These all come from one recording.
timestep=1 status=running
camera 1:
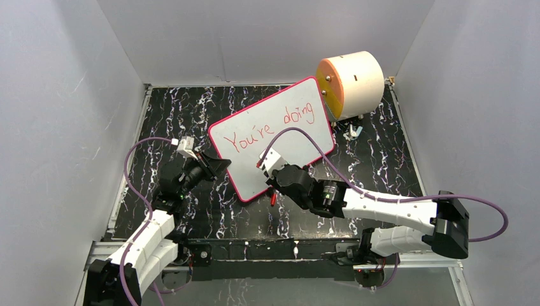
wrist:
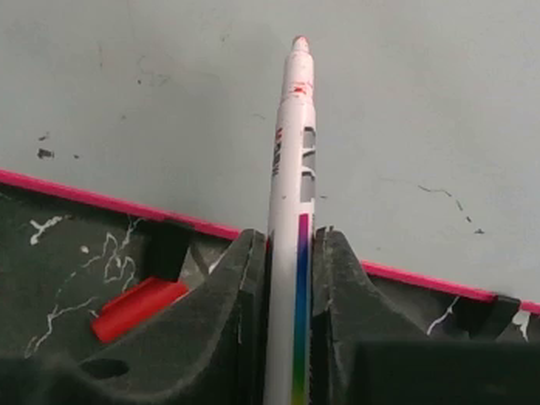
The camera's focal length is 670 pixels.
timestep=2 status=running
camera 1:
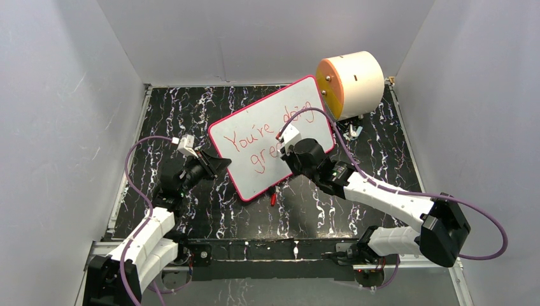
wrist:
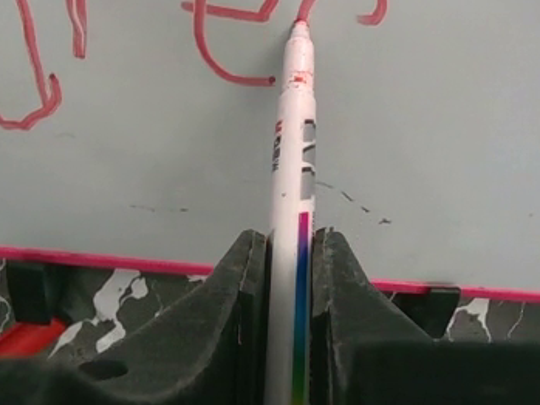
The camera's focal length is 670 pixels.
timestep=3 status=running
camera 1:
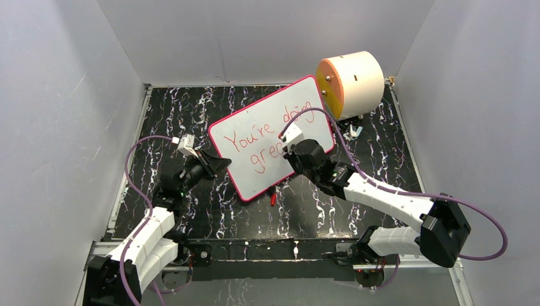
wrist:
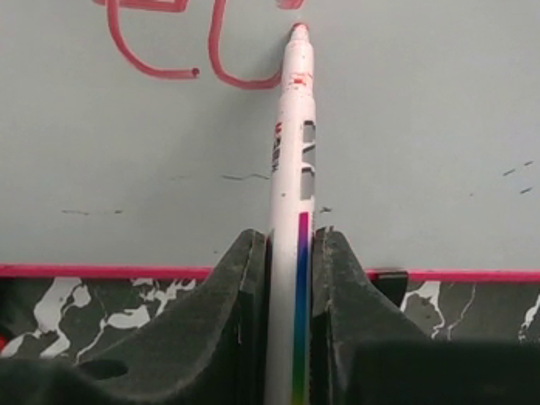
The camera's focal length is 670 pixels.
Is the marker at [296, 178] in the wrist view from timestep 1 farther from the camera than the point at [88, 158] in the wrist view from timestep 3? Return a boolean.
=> False
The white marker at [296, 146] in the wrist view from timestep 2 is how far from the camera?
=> 6.1 inches.
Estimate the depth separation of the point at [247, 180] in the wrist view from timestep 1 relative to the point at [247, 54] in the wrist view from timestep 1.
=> 1.5 inches.
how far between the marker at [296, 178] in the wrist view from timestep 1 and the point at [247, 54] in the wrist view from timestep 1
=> 3.8 inches.
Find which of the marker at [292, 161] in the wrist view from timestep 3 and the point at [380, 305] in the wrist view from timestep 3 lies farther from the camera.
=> The marker at [292, 161] in the wrist view from timestep 3.
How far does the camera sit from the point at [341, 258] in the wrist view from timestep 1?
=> 4.9 inches.
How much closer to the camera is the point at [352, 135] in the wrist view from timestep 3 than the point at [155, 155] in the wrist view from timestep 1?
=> 2.1 inches.
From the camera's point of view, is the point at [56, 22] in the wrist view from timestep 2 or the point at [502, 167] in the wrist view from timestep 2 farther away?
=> The point at [502, 167] in the wrist view from timestep 2.
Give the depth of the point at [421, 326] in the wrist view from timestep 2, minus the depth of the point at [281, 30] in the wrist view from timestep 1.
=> 1.8 inches.
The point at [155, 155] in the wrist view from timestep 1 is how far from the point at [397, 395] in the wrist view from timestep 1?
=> 9.4 inches.
